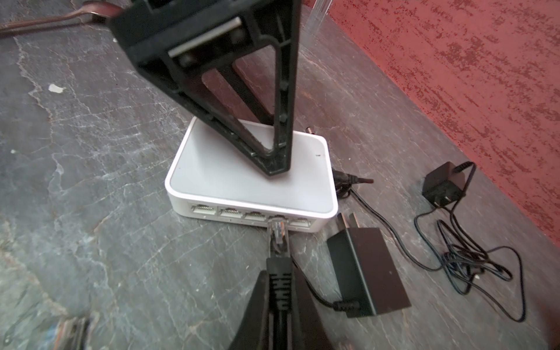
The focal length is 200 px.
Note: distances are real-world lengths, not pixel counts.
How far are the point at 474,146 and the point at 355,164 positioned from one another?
379 mm

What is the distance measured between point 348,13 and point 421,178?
565 mm

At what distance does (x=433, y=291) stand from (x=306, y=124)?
7.57 inches

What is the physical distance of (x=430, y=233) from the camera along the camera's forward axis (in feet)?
0.702

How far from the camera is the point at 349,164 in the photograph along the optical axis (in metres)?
0.225

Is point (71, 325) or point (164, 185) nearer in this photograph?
point (71, 325)

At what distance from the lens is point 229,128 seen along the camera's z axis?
3.79 inches

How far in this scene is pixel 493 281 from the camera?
0.212 m

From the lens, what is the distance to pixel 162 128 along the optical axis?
15.3 centimetres

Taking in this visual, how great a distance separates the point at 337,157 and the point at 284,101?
14.8cm

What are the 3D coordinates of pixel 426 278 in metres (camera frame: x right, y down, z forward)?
(0.134, 0.091, 0.176)

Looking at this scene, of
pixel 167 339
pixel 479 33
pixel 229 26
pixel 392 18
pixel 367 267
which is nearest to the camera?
pixel 229 26

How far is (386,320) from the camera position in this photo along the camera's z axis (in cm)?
13.9

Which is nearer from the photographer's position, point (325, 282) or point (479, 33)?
point (325, 282)

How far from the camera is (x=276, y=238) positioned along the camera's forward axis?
0.108 metres

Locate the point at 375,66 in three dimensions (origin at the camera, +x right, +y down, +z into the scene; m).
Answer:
(0.257, -0.250, 0.511)

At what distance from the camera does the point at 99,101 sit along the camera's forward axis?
14.5 cm
